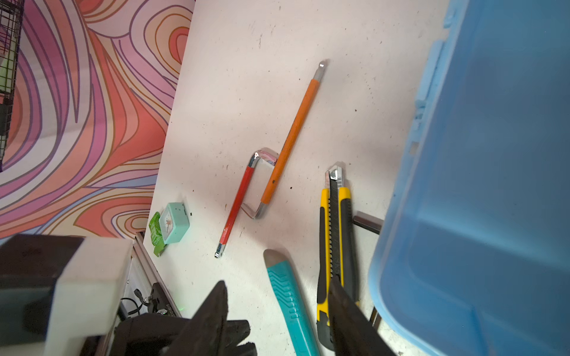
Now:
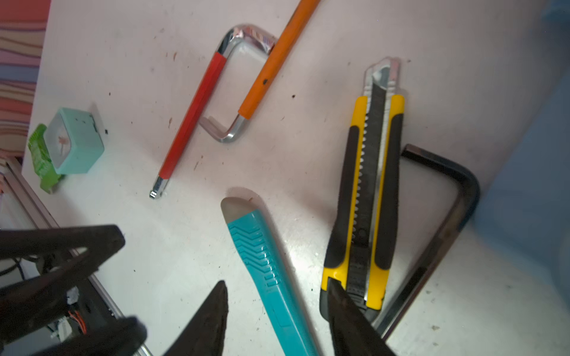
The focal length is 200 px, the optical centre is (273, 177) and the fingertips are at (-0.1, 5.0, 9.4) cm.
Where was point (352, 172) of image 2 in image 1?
[324, 236]
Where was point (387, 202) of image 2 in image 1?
[346, 256]
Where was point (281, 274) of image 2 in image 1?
[300, 310]
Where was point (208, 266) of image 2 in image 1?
[251, 307]
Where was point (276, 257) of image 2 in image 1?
[297, 296]
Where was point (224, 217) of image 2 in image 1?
[265, 264]
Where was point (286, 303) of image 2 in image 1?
[303, 333]
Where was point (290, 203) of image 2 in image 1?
[297, 257]
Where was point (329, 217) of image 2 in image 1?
[321, 267]
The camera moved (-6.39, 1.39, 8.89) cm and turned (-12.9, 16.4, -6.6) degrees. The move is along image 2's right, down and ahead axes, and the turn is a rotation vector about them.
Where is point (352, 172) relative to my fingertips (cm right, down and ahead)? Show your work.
Match in image 1: (324, 236)
Lens distortion: small
With the camera's turn undone = (324, 236) rotated by (12.9, -16.4, 6.6) degrees = (261, 190)
Shift in x = 261 - 352 = -91 px
Pixels from centre = 261 - 273 = -12 px
Depth = (focal length * move right - pixels from centre * move ahead) / shift = (200 * (-6.39) - (-12) * 8.89) / (-91) = (-1278 - (-106.68)) / (-91) = -1171.32 / (-91) = 12.9 cm
Right of the camera = (x - centre x) * depth / focal length = (352 - 273) * 12.9 / 200 = 5.1 cm
Down from the camera = (y - centre y) * depth / focal length = (172 - 177) * 12.9 / 200 = -0.3 cm
Offset = (right, down, depth) - fingertips = (5.1, -0.3, 12.9) - (-0.1, 5.0, 9.4) = (5.2, -5.3, 3.5) cm
Would the fingertips close on that exact spot? no
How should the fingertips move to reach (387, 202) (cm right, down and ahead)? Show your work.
Match in image 1: (346, 256)
Lens distortion: small
With the camera's turn undone = (346, 256) rotated by (12.9, -16.4, 6.6) degrees = (277, 208)
Shift in x = 277 - 387 = -110 px
Pixels from centre = 277 - 273 = 4 px
Depth = (focal length * move right - pixels from centre * move ahead) / shift = (200 * (-6.39) - 4 * 8.89) / (-110) = (-1278 - 35.56) / (-110) = -1313.56 / (-110) = 11.9 cm
Right of the camera = (x - centre x) * depth / focal length = (387 - 273) * 11.9 / 200 = 6.8 cm
Down from the camera = (y - centre y) * depth / focal length = (202 - 177) * 11.9 / 200 = 1.5 cm
Offset = (right, down, depth) - fingertips = (6.8, 1.5, 11.9) - (-0.1, 5.0, 9.4) = (6.9, -3.5, 2.5) cm
Would the fingertips close on that exact spot? no
